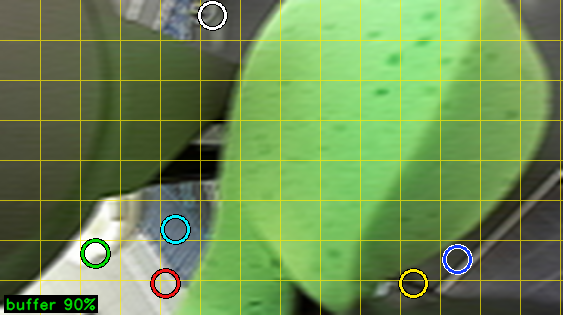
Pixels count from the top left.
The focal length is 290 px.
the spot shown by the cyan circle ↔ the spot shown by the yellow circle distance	0.851 meters
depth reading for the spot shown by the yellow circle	0.390 meters
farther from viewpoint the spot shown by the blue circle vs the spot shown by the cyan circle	the spot shown by the cyan circle
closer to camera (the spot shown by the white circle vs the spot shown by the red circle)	the spot shown by the white circle
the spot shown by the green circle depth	0.611 meters
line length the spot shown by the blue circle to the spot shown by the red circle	0.974 meters
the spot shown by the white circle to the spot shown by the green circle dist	0.543 meters
